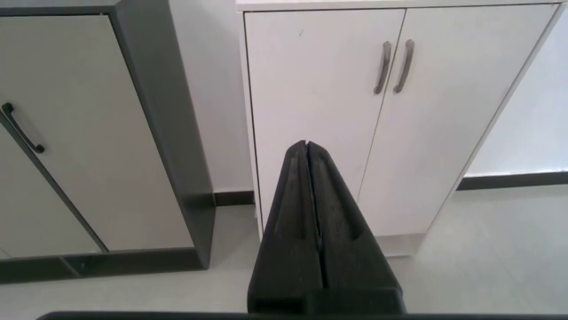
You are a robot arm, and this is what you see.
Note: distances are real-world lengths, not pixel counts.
Question: Please compute the straight-line distance between point (396, 263) and point (104, 140).
Answer: 0.838 m.

Question: Point (371, 216) closer than point (396, 263)? Answer yes or no.
Answer: Yes.

Question: depth check: point (104, 140) beyond point (210, 43)? Answer yes or no.
Answer: No.

Question: Need depth of point (117, 43) from the camera.
Answer: 0.424 m.

